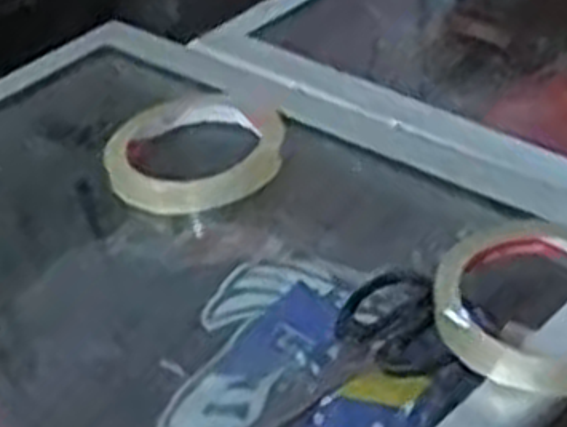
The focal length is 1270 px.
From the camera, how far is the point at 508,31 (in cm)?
85.5

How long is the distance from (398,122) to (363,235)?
67 mm

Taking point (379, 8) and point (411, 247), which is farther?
point (379, 8)

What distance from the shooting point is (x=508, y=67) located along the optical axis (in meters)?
0.89

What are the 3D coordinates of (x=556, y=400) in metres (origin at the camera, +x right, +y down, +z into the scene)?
(0.110, 0.075, 0.515)

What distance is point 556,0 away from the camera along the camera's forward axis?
812mm

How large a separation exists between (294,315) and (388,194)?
3.28 inches

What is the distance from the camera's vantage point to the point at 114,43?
0.82m

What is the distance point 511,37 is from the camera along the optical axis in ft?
2.82

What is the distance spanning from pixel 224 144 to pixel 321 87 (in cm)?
10.1

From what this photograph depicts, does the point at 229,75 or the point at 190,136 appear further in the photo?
the point at 229,75

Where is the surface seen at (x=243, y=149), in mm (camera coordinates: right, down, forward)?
(-22, -35, 698)

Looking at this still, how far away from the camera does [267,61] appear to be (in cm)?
81.0

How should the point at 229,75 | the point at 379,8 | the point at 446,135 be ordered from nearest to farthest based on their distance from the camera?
the point at 446,135
the point at 229,75
the point at 379,8

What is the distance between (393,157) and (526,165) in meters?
0.07

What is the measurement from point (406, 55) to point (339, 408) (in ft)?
1.23

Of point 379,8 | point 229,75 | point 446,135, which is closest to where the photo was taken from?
point 446,135

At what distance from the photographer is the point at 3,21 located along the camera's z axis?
2.02 m

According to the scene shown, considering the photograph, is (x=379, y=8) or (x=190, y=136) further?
(x=379, y=8)

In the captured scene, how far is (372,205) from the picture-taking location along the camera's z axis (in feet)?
2.31

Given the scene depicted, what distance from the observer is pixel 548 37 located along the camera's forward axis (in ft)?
2.77

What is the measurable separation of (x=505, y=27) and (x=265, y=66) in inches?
6.80

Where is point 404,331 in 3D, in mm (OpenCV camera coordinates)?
(53, 51, 555)
